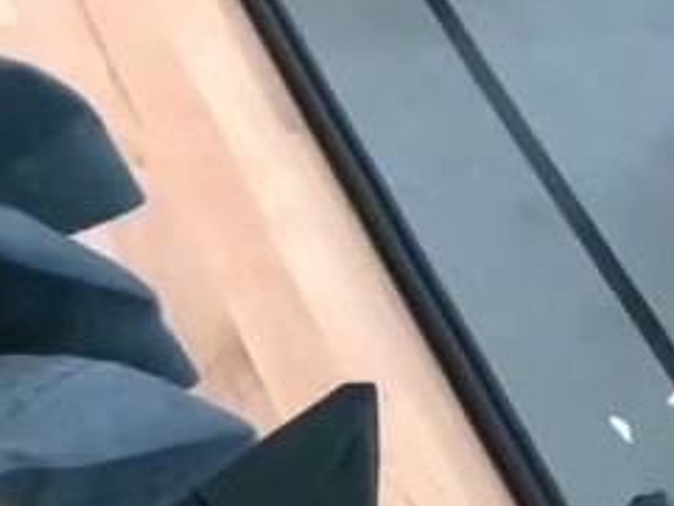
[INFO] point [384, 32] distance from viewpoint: 7.0 ft.
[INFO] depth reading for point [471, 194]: 6.3 ft.
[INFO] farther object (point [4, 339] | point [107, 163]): Point [107, 163].
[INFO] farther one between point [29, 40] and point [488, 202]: Point [488, 202].
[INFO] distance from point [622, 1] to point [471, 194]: 3.7 ft.
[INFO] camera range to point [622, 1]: 8.7 ft.
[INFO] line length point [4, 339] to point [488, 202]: 5.5 ft.
